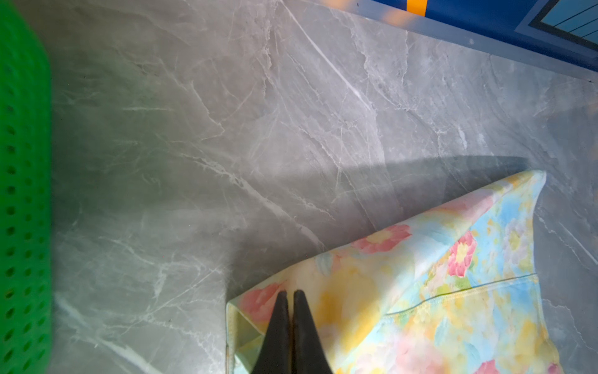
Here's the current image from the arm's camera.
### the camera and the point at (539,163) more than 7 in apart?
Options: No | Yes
Yes

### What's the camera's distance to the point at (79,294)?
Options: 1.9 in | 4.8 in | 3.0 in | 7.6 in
4.8 in

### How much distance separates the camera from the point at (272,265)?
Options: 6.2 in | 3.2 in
6.2 in

